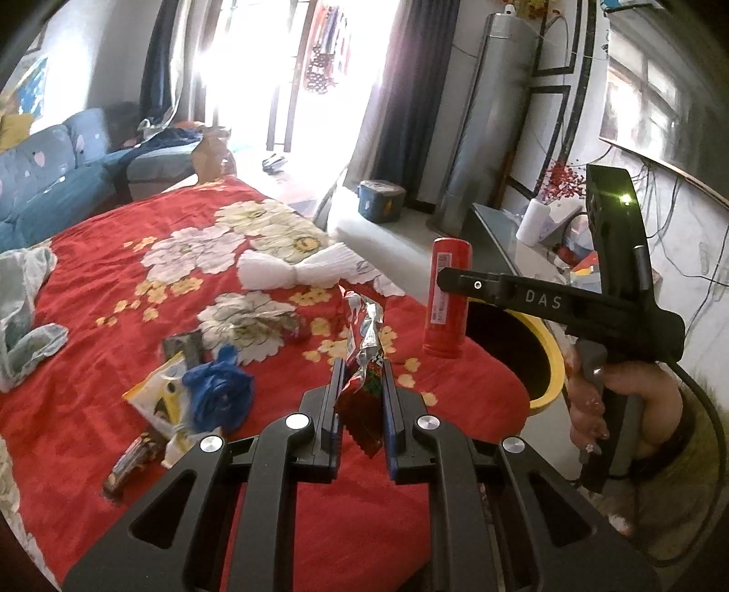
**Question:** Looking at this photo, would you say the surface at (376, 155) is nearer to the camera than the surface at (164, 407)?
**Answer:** no

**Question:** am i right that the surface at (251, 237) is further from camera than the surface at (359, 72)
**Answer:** no

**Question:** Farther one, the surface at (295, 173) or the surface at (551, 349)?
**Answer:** the surface at (295, 173)

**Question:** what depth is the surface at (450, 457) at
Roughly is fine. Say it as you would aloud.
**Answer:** sixty millimetres

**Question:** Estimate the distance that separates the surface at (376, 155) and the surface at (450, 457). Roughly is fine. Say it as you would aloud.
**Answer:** two thousand one hundred sixty-five millimetres

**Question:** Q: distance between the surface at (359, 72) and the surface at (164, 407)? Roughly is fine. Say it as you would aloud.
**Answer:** three thousand twenty-nine millimetres

